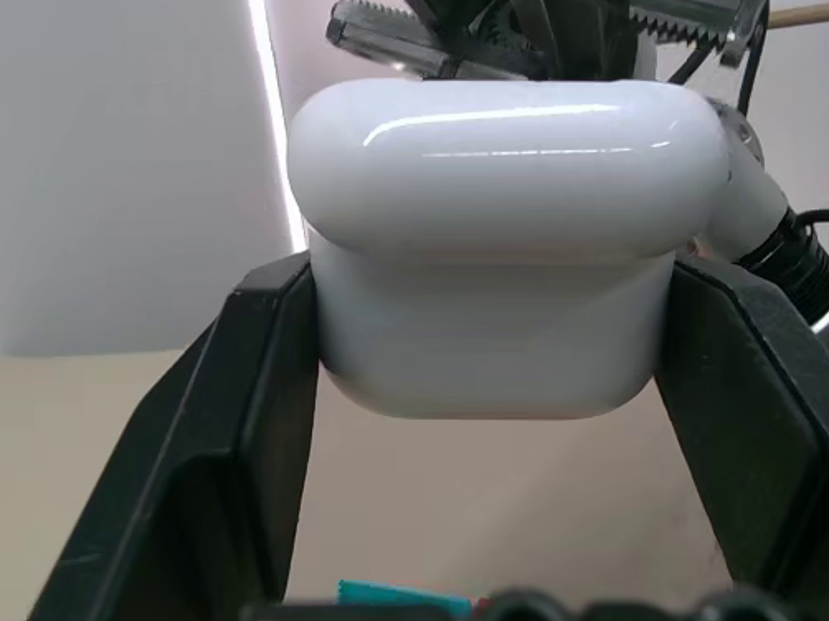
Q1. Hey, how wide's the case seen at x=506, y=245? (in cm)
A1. That'd be about 4.4 centimeters.

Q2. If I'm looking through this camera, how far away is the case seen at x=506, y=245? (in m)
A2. Looks like 0.074 meters.

